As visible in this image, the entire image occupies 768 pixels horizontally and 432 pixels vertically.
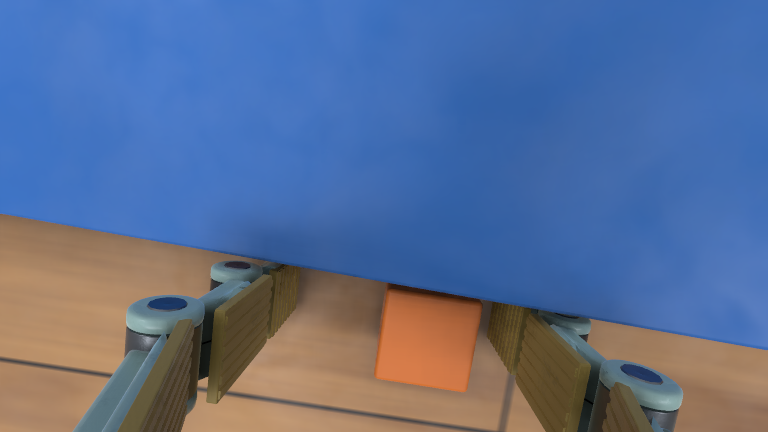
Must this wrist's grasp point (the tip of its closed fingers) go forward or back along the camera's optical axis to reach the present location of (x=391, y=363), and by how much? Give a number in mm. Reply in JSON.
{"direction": "back", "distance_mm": 20}

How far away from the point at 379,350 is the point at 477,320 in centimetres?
4.6

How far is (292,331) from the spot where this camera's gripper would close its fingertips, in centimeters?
6.5

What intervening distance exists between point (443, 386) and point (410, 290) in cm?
4.6

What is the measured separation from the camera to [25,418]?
0.756 feet

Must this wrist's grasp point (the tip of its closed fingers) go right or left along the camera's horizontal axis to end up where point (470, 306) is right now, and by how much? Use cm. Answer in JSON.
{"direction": "right", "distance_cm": 3.2}

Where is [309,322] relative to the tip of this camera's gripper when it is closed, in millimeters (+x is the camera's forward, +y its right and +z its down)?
(23, -47, 14)

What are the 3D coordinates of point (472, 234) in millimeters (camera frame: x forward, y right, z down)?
(149, 34, 7)

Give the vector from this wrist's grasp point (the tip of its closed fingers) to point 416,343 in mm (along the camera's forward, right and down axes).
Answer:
(-22, 9, 11)

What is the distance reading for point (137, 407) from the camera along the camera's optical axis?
74mm

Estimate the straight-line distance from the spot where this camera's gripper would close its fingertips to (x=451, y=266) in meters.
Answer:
0.055

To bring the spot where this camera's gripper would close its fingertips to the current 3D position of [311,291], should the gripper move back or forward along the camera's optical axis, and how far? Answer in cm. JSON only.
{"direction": "forward", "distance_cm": 2.1}

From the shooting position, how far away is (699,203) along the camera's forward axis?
0.444 feet

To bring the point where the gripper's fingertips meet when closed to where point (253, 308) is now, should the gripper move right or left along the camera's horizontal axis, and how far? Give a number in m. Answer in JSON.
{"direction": "left", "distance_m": 0.054}

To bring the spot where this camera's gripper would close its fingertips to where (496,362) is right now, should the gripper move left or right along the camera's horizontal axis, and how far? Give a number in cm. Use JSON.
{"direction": "right", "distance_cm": 5.8}

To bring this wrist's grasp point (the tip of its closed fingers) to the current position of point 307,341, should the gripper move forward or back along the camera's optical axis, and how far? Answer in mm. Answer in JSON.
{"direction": "forward", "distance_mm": 25}

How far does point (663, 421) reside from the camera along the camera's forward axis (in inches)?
4.24

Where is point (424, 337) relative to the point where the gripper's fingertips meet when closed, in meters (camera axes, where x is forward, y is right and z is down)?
(-0.022, 0.012, 0.008)

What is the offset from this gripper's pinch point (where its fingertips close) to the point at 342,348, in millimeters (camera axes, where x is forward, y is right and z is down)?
(25, -29, 29)

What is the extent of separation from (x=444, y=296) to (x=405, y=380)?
0.139ft
